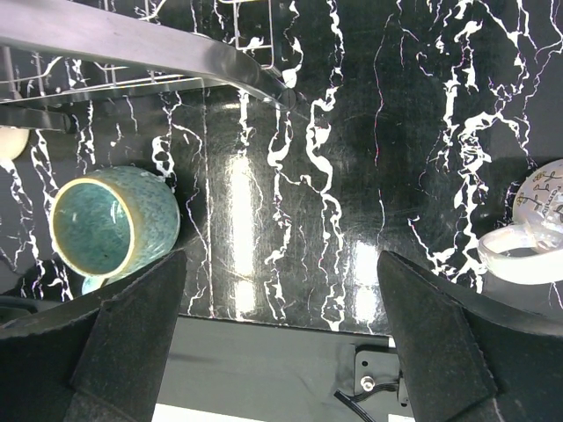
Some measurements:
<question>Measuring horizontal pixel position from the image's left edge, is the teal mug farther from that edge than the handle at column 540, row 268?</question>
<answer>no</answer>
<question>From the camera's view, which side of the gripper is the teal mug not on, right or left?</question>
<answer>right</answer>
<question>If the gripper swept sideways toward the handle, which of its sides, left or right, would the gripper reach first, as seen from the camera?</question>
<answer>left</answer>
